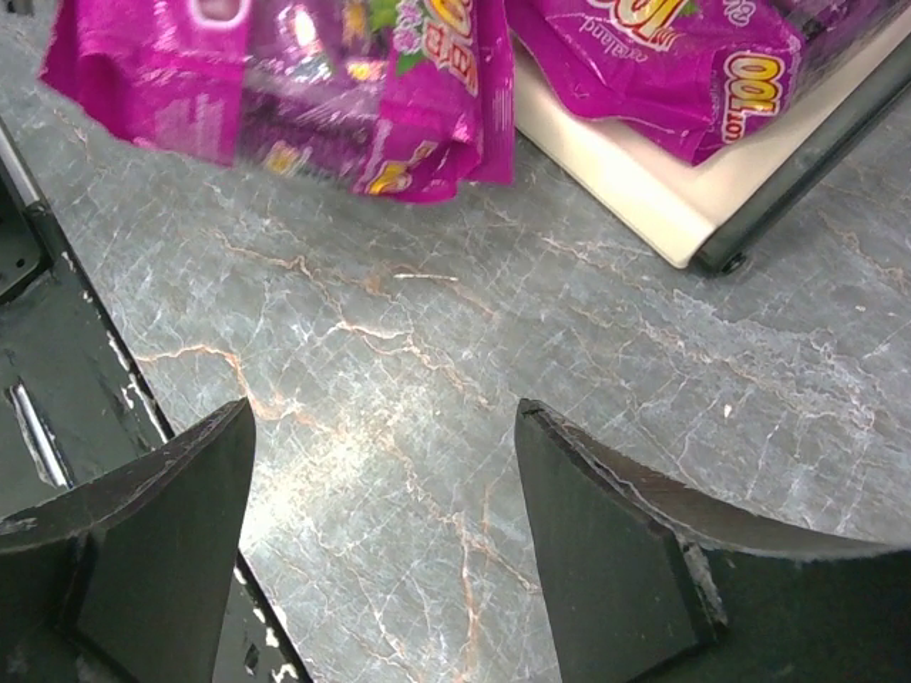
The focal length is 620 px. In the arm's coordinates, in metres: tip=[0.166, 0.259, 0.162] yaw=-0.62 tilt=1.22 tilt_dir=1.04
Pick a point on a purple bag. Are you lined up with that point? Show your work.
Purple bag: at (349, 93)
Spot straight below the gripper: (460, 478)
Error right in the image ≈ -0.022 m
Error up in the image ≈ 0.127 m
Image right, in the arm's axes = (cos(yaw), sin(yaw)) = (cos(-0.62), sin(-0.62)) = (0.814, -0.581)
Image up, in the arm's axes = (-sin(yaw), cos(yaw)) = (0.581, 0.814)
Move = error right × image right + error up × image up = -0.022 × (0.814, -0.581) + 0.127 × (0.581, 0.814) = (0.056, 0.116) m
New position = tip + move = (0.166, 0.259) + (0.056, 0.116) = (0.222, 0.375) m
Length of the move = √(0.056² + 0.116²) = 0.129 m
Lined up (within 0.02 m)? 0.129 ≥ 0.02, so no
